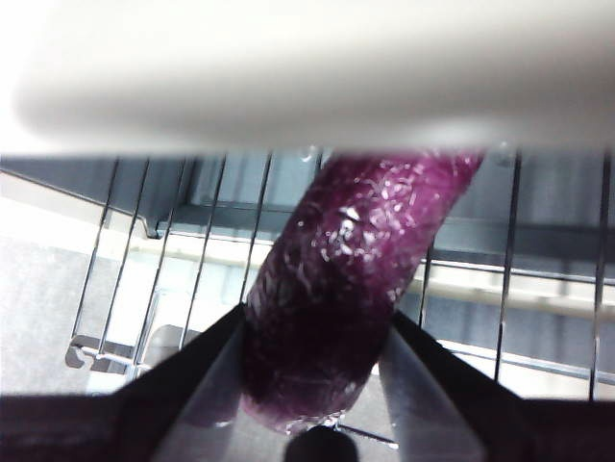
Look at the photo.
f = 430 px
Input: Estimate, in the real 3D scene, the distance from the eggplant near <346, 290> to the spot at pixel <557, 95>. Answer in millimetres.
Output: 62 mm.
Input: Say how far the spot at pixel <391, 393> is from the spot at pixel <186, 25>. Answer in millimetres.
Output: 103 mm.
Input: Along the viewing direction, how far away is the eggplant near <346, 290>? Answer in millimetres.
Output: 103 mm.
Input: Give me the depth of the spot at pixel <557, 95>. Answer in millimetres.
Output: 92 mm.
